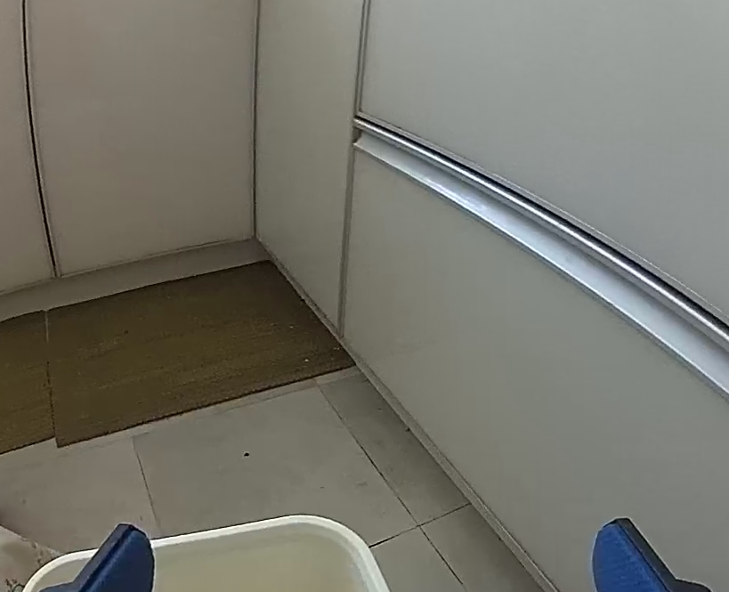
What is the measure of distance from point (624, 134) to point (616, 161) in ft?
0.066

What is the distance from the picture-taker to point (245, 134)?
0.970 m

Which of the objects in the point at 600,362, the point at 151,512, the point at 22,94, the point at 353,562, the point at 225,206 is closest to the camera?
the point at 353,562

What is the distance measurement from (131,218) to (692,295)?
90.5 centimetres

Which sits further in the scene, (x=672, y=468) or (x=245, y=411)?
(x=245, y=411)

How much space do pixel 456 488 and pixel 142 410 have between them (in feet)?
1.517

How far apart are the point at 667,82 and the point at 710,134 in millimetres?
44

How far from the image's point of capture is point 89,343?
88.0cm

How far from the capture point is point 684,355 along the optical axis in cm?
30.8

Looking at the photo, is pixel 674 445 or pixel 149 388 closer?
pixel 674 445

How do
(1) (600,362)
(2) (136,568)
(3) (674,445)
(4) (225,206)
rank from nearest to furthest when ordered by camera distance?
1. (2) (136,568)
2. (3) (674,445)
3. (1) (600,362)
4. (4) (225,206)

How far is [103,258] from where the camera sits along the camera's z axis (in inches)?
37.25

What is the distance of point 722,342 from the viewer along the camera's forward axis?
0.281 m

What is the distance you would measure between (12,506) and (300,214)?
23.80 inches

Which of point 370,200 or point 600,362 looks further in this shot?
point 370,200

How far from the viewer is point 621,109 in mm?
324

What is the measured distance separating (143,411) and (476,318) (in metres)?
0.516

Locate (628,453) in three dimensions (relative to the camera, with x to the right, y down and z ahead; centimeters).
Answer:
(19.6, 11.1, 36.0)

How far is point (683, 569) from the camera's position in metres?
0.315

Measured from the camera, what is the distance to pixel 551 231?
409 millimetres

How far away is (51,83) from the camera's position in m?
0.745

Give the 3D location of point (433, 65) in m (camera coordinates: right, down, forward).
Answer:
(0.064, -0.223, 0.492)

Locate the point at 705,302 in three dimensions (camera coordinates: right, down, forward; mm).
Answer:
(208, -3, 290)
